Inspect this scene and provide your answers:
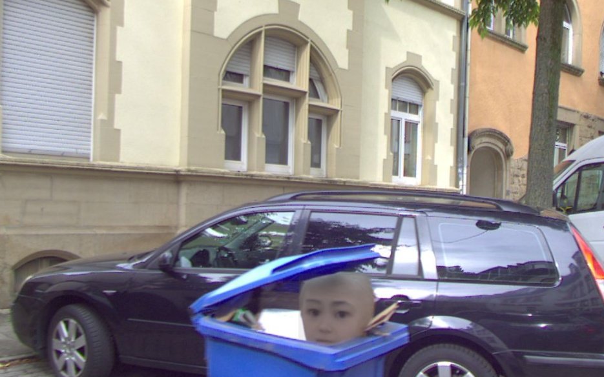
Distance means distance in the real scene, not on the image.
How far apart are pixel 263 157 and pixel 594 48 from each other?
1247 centimetres

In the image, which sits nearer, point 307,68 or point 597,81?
point 307,68

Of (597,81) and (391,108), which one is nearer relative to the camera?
(391,108)

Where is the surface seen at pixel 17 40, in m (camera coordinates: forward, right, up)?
(7.64, -3.41, 1.70)

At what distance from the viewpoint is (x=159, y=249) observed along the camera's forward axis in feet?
15.2

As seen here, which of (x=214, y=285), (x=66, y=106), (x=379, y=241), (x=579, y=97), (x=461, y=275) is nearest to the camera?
(x=379, y=241)

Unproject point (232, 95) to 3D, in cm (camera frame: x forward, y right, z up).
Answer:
(953, -104, 133)

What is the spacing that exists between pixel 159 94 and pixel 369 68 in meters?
4.48

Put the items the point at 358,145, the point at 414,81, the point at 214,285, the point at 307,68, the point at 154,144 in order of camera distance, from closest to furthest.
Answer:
the point at 214,285 < the point at 154,144 < the point at 307,68 < the point at 358,145 < the point at 414,81

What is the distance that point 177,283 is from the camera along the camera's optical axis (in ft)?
14.5

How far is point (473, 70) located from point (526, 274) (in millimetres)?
11360

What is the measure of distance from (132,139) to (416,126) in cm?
690

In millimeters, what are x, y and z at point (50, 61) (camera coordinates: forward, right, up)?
(7929, -3120, 1510)

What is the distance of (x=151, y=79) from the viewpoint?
28.5 feet

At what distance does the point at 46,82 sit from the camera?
788cm

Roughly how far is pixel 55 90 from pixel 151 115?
1290 millimetres

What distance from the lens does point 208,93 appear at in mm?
9076

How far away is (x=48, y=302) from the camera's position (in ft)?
16.1

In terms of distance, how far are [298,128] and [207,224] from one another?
601 centimetres

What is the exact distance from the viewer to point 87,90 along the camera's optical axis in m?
8.25

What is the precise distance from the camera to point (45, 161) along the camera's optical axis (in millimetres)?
7535

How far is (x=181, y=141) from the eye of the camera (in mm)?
8942
